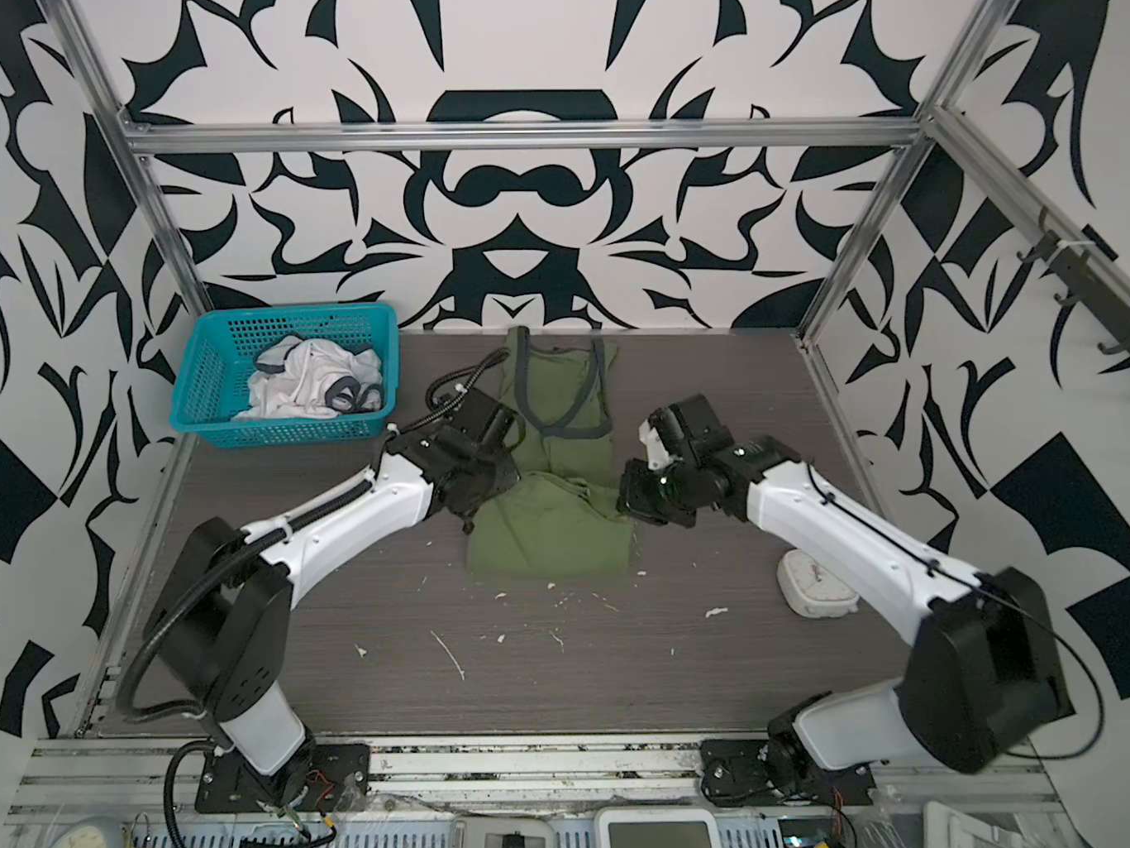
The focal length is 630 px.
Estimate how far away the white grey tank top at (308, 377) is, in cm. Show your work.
Physical span ≈ 13.8 cm
Endpoints: (308, 334), (308, 420)
Span in the image = 420 - 334 = 86 px
Depth = focal length · physical span / span in the image = 630 · 13.8 / 86 = 101.1 cm
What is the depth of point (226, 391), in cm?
113.6
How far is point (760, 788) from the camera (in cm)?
73.7
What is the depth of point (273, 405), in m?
0.99
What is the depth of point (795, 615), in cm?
87.5
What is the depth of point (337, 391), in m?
0.96
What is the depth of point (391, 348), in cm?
107.3
